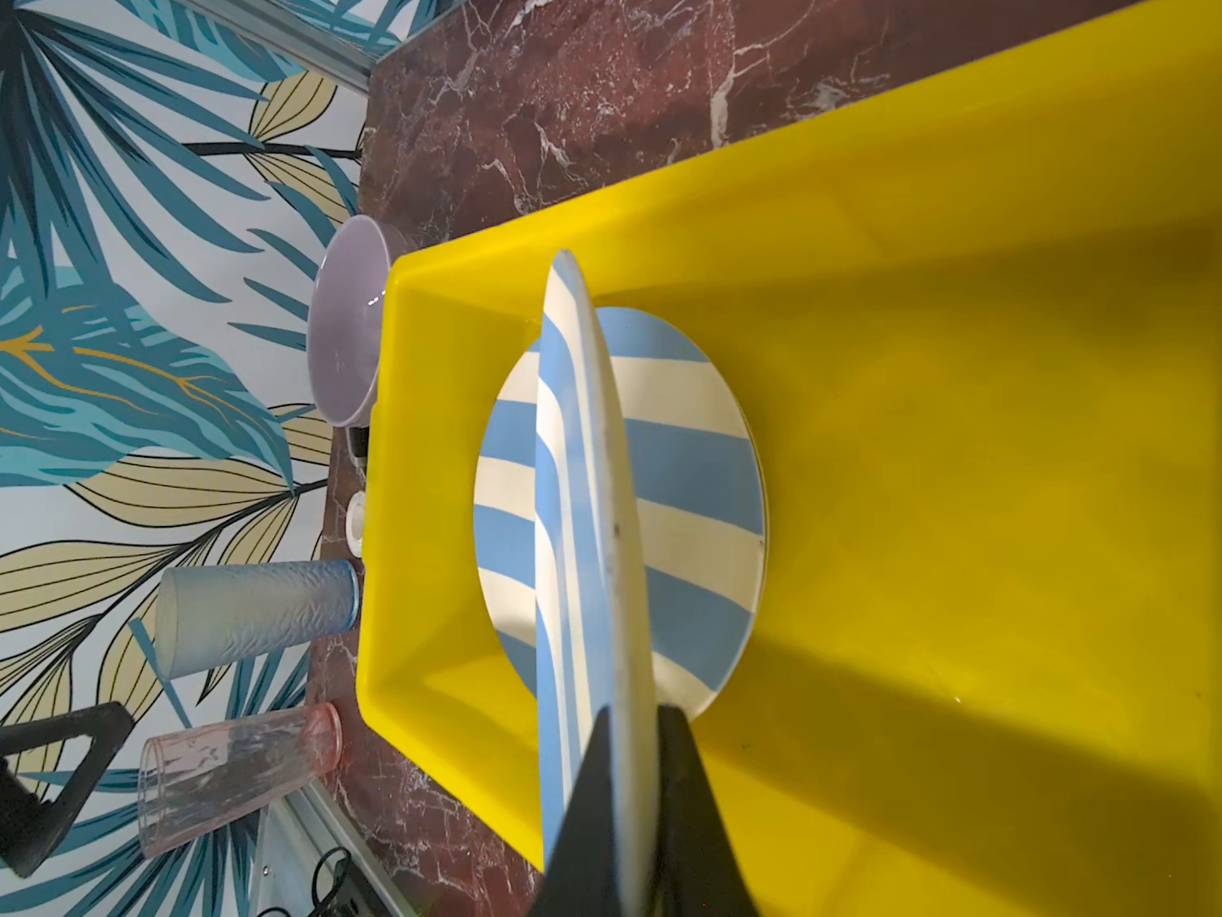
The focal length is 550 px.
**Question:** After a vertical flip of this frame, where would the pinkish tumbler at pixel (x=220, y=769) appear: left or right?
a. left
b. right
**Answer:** a

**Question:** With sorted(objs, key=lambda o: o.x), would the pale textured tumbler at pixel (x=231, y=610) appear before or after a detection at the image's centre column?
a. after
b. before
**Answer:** b

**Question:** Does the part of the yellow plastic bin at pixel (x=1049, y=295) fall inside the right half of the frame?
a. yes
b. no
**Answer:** a

